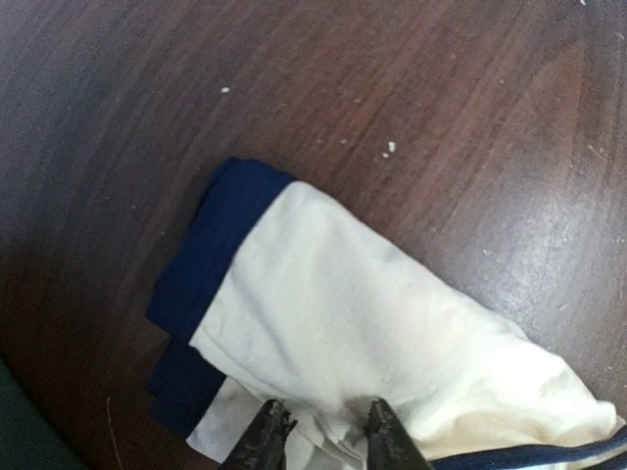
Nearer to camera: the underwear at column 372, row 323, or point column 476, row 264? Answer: underwear at column 372, row 323
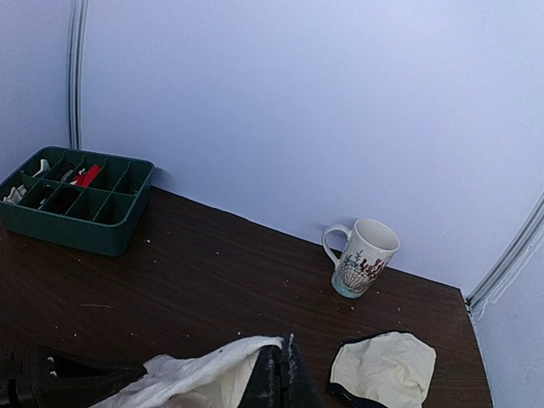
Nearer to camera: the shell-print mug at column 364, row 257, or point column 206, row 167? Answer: shell-print mug at column 364, row 257
